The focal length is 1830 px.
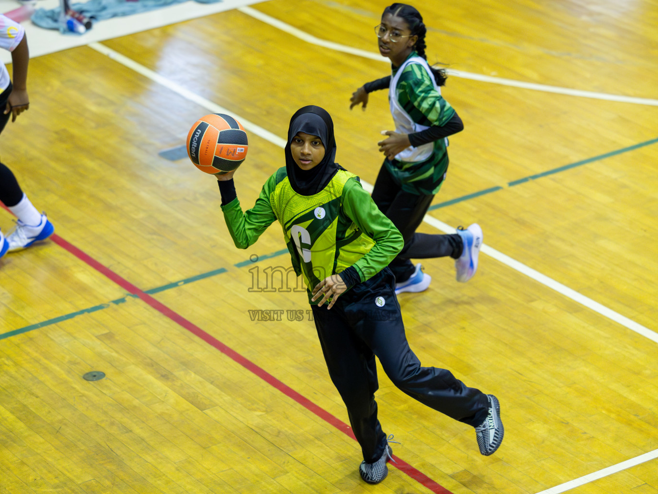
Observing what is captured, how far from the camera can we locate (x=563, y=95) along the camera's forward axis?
20.3m

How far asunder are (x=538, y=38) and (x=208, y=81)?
16.0 ft

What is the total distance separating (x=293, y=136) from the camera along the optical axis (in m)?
8.57

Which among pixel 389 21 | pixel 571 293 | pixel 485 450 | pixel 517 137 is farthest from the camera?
pixel 517 137

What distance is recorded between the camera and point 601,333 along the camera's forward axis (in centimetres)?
1272

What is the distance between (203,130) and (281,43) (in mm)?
14265

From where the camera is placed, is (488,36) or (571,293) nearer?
(571,293)

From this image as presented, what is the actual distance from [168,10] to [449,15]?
380 cm

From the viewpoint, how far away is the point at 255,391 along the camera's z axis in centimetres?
1164

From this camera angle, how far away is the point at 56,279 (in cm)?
1400

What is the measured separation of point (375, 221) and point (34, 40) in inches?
587

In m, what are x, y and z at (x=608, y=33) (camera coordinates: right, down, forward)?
(3.63, -2.77, 23.79)

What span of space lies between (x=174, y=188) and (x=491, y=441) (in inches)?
290

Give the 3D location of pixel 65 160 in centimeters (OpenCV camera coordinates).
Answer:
(-252, -83, 1751)

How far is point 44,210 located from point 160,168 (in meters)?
1.74

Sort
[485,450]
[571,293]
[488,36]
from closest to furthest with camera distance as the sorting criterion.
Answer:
1. [485,450]
2. [571,293]
3. [488,36]

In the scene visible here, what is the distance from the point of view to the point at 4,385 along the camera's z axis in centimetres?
1165

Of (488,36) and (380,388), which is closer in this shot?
(380,388)

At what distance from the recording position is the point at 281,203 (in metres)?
9.03

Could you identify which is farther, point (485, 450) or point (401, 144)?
point (401, 144)

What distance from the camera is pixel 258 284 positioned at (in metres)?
14.0

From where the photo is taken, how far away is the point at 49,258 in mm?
14539

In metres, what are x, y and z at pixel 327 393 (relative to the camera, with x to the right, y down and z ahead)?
(-0.01, 0.93, 11.63)
